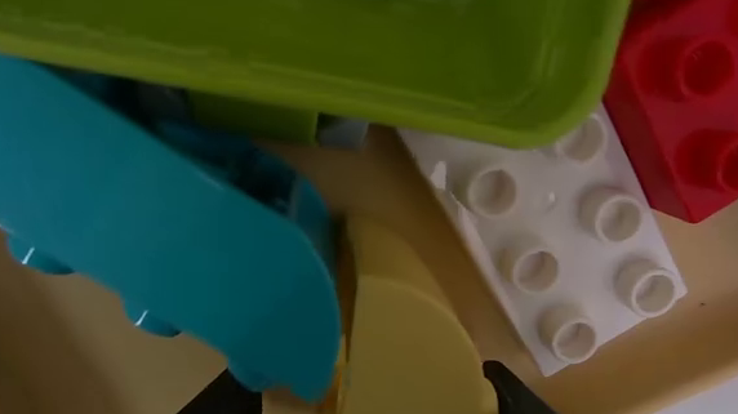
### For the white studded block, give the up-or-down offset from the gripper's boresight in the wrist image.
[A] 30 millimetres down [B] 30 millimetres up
B

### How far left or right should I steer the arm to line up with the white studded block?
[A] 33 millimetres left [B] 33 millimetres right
B

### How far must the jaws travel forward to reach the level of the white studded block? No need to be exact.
7 millimetres

